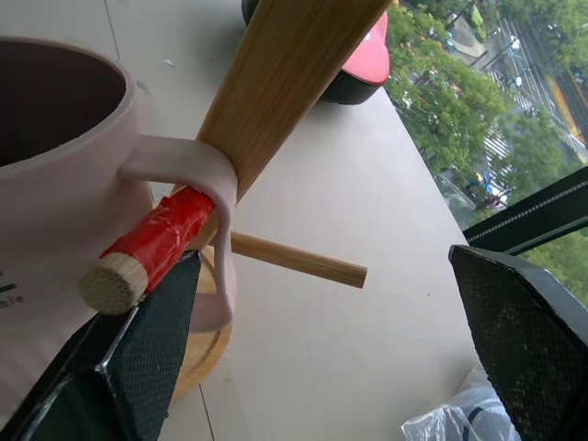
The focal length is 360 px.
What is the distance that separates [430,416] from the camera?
0.836ft

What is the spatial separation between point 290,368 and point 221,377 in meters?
0.047

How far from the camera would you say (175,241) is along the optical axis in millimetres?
72

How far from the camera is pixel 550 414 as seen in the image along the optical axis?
0.064m

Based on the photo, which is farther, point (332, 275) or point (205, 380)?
point (205, 380)

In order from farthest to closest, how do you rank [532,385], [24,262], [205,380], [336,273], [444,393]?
1. [444,393]
2. [205,380]
3. [336,273]
4. [24,262]
5. [532,385]

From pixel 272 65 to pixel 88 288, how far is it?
2.44 inches

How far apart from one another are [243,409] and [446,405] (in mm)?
159

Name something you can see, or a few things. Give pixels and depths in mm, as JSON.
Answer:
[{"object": "red-taped peg", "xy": [155, 247], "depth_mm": 67}]

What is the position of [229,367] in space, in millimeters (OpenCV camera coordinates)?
(-35, 86, 211)

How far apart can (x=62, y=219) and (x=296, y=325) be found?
18.8 cm

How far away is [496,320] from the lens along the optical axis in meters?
0.079

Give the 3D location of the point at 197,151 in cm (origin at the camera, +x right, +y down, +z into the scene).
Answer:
(-2.5, -1.9, 9.7)

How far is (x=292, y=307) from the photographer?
0.263m

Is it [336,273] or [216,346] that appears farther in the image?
[216,346]

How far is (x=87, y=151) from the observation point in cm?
8.5

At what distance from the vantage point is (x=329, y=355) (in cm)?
25.6

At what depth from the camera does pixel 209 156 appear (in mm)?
98
